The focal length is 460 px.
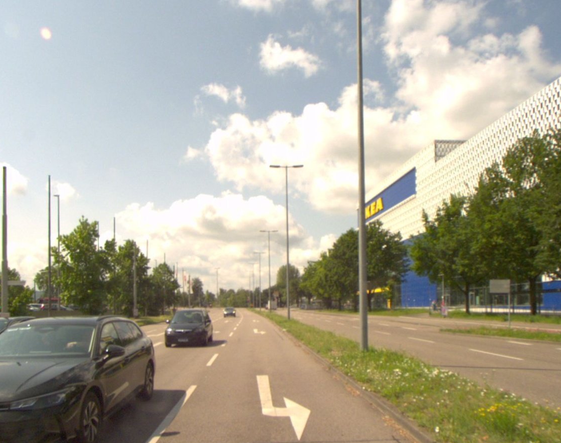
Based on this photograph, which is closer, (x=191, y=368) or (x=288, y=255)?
(x=191, y=368)

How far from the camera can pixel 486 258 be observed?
1716 inches

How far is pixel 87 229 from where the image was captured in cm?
4437

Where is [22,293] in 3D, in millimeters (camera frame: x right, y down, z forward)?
(-17387, 4763, 29019)

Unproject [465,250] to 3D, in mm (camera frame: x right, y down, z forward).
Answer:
(16922, 2968, 43966)

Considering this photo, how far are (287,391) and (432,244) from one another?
1892 inches

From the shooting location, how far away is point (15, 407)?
12.3 ft

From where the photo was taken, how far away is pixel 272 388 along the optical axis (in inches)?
355

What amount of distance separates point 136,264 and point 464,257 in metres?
39.9

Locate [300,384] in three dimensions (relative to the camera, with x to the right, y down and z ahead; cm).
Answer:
(41, 350, 943)

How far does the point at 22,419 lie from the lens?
372cm

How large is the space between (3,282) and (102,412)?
94.3 ft

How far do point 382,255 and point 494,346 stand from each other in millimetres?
60370

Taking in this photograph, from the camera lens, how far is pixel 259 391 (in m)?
8.45

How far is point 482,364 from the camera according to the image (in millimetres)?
12767

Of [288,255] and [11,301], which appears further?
[288,255]

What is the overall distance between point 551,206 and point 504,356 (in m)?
21.4

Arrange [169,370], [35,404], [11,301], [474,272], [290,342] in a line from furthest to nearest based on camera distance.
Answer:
[474,272], [11,301], [290,342], [169,370], [35,404]

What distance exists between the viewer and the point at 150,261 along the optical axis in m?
58.5

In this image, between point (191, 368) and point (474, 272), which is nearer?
point (191, 368)

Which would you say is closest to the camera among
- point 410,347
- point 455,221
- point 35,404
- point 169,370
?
point 35,404

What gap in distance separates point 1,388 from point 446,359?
12.5 meters

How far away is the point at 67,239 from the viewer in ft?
140
